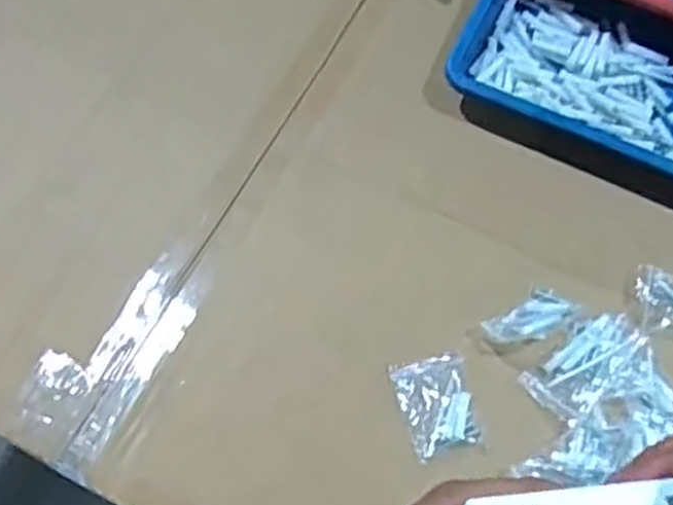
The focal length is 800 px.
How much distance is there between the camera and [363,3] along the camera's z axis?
0.645 metres

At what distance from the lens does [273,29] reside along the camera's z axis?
2.076 ft

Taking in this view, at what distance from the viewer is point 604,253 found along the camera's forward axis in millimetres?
547

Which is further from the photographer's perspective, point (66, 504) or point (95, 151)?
point (66, 504)

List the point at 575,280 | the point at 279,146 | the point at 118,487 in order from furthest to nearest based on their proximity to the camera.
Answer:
the point at 279,146, the point at 575,280, the point at 118,487

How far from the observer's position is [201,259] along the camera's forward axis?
1.834 feet

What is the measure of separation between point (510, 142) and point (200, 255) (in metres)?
0.245

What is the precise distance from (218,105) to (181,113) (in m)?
0.028

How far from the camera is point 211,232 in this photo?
0.568m

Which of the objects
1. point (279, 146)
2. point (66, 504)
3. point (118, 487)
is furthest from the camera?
point (66, 504)

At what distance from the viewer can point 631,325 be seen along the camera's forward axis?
50.9 cm

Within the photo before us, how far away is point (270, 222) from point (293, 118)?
87 millimetres

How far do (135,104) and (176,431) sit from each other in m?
0.252

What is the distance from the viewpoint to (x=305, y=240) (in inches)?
22.23

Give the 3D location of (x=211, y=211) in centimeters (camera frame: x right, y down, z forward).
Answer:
(-8.9, -2.9, 57.4)

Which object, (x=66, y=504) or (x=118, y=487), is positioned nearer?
(x=118, y=487)

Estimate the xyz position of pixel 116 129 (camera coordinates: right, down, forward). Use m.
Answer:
(-0.163, -0.092, 0.602)

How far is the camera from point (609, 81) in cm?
57.6

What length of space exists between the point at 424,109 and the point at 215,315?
0.224 meters

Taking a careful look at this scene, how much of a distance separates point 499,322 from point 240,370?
170mm

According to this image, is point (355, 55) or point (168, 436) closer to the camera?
point (168, 436)

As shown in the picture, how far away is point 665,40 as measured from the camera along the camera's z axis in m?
0.585

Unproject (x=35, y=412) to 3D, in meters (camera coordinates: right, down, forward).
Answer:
(-0.191, 0.102, 0.513)
